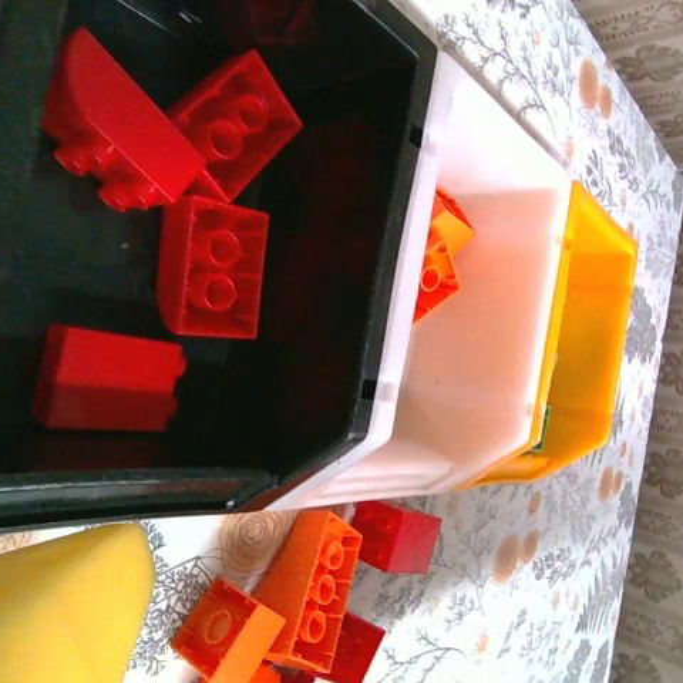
### Tell me: which way should the gripper move sideways to line up with the white container at (458, 401), left or right?
a: left
b: right
b

### If the robot picked up the yellow bin at (595, 285) and set it down at the black container at (275, 406), would the object move farther from the camera or closer to the camera?
a: farther
b: closer
b

### Horizontally speaking, would a leftward step take the gripper toward the yellow bin at (595, 285)?
a: No
b: Yes
a

### To get the black container at (275, 406) over to the white container at (458, 401), would it have to move closer to the camera or farther from the camera?
a: farther
b: closer
a

### Horizontal direction for moving the black container at (275, 406) to the yellow bin at (595, 285)? (left/right)
a: left
b: right
b

### Given the black container at (275, 406), is the yellow bin at (595, 285) down or up from it in the picture?
a: up
b: down
a

